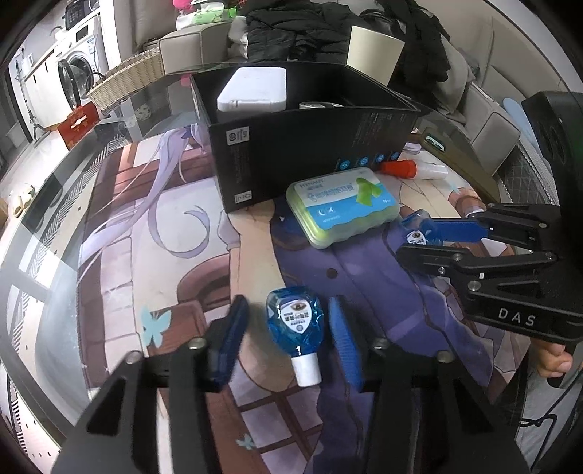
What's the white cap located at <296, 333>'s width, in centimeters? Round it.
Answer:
around 3 centimeters
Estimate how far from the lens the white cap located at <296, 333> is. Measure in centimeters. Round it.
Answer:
around 11 centimeters
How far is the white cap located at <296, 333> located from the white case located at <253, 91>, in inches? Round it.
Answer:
around 5 inches
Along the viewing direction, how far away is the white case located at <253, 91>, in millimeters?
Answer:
around 108 millimeters
